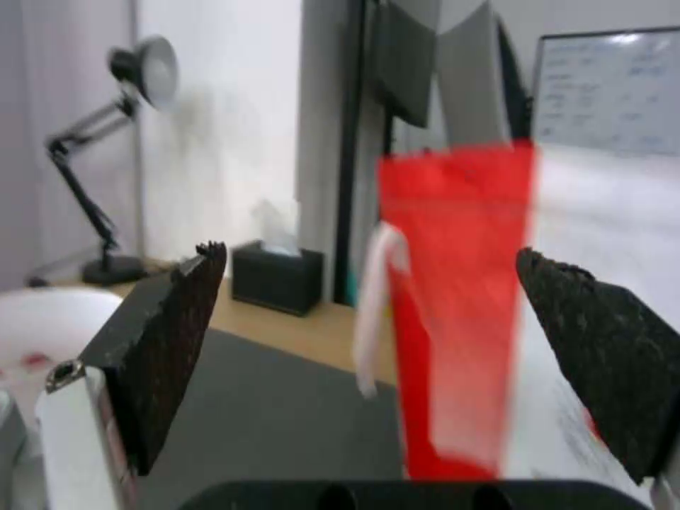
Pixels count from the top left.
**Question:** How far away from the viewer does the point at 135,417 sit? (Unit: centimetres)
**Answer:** Estimated at 7.3 cm.

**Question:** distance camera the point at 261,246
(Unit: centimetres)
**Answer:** 90.1 cm, roughly.

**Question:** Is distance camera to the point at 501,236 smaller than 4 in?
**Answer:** No

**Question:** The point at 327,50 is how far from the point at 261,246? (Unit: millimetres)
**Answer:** 444 mm or so.

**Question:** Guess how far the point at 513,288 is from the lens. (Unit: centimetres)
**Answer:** Roughly 17.9 cm from the viewpoint.

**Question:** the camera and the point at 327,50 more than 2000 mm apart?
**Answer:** No

